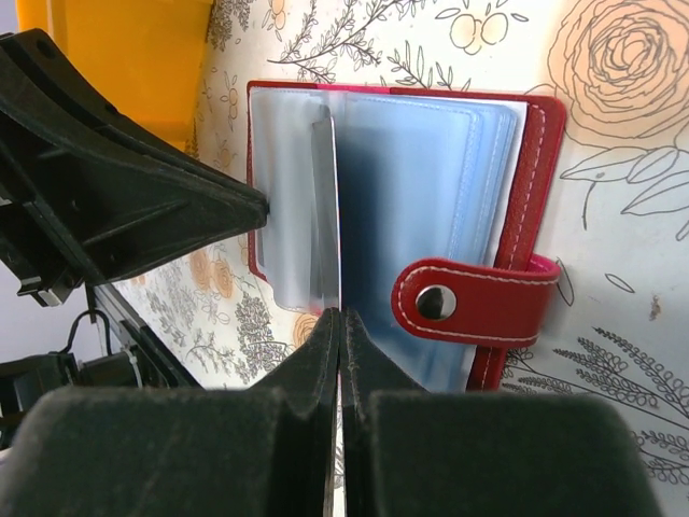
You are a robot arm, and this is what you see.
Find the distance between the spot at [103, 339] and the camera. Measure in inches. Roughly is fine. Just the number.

29

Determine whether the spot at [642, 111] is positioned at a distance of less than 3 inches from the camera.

No

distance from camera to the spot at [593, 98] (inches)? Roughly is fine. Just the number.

4

